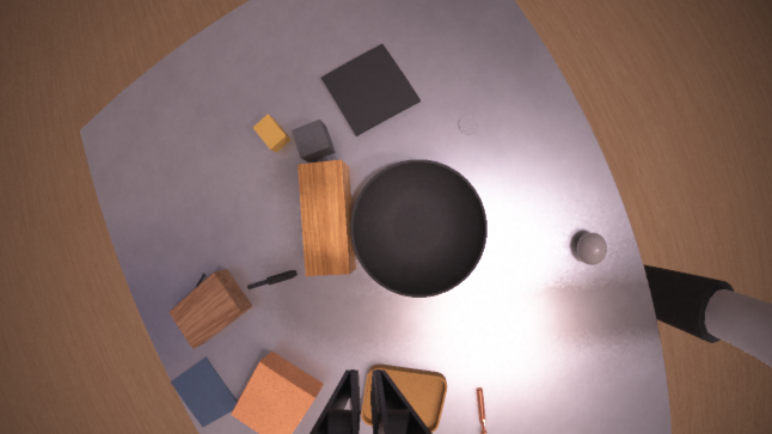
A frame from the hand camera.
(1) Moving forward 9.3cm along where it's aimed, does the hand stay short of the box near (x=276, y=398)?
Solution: yes
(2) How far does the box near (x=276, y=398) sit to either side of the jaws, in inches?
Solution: 3.5in to the left
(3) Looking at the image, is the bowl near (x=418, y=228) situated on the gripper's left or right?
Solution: right
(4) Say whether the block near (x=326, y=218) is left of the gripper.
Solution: yes
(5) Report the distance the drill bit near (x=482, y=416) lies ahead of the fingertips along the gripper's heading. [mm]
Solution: ~212mm
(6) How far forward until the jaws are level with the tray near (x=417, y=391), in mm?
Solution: ~241mm
